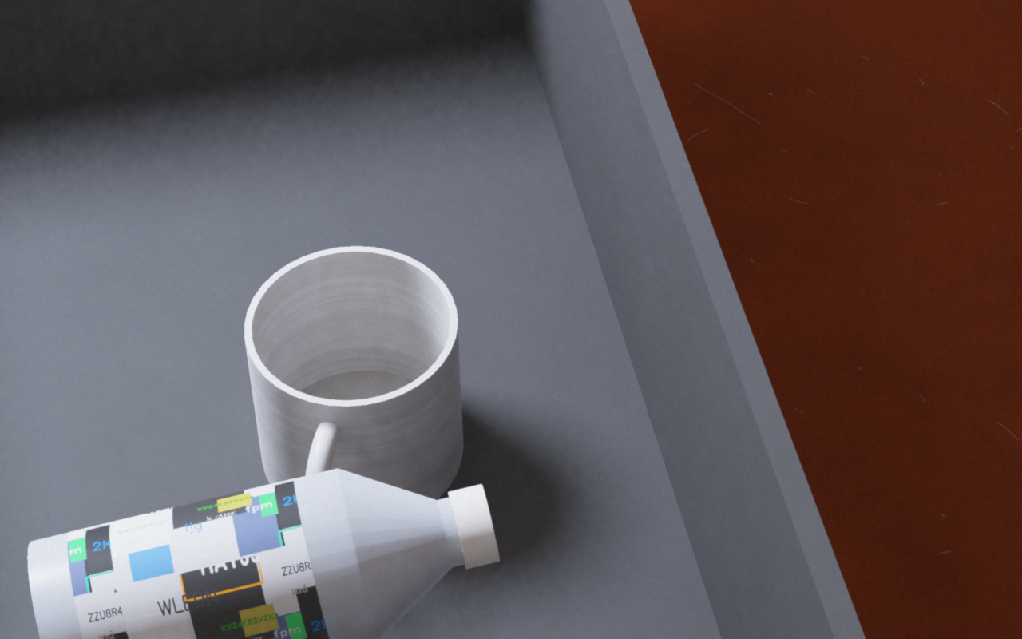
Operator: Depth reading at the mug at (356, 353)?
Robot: 116.4cm.
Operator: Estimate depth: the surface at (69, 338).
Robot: 119.4cm.
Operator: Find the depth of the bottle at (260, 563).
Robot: 93.2cm.
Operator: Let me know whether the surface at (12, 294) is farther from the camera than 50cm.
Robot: Yes.
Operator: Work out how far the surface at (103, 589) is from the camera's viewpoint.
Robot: 93.0cm.
